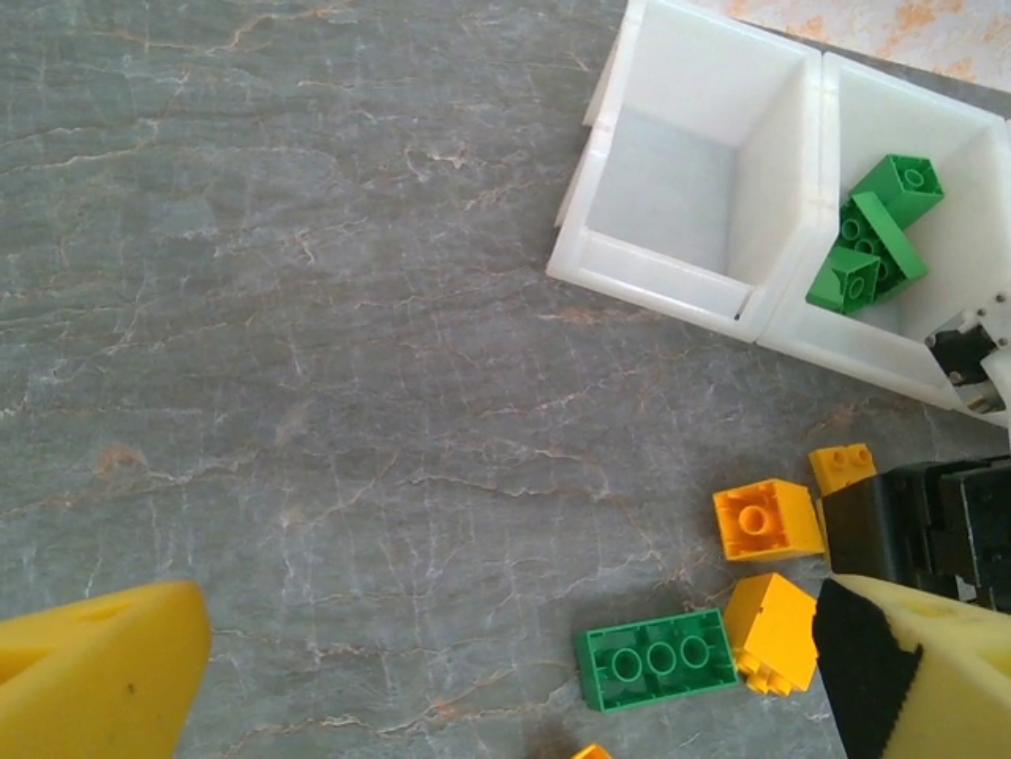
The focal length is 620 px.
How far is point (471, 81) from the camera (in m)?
0.413
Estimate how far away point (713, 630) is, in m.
0.276
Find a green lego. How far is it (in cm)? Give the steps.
Location: (668, 657)
Edge pixels: (581, 674), (727, 645)
Size in the image = sqrt((727 - 581)^2 + (674 - 645)^2) = 149 px
Real size ≈ 6.7 cm
Depth = focal length * real size / size in the image = 620 * 6.7 / 149 = 27.9 cm
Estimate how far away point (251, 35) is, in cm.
39.4
